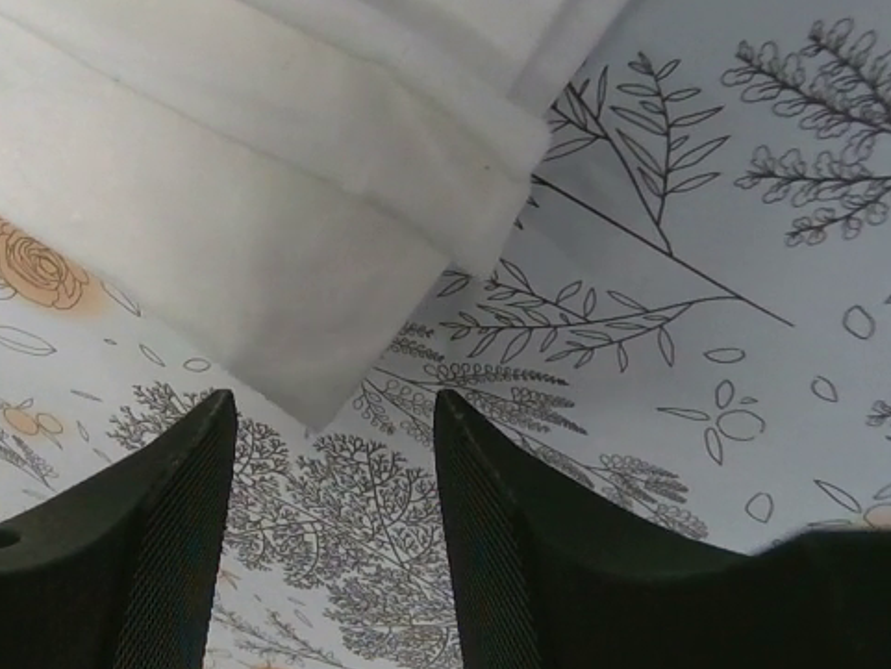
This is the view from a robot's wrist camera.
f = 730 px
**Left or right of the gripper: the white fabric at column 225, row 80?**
I'm going with left.

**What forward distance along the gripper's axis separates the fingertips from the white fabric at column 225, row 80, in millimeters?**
Estimated 25mm.

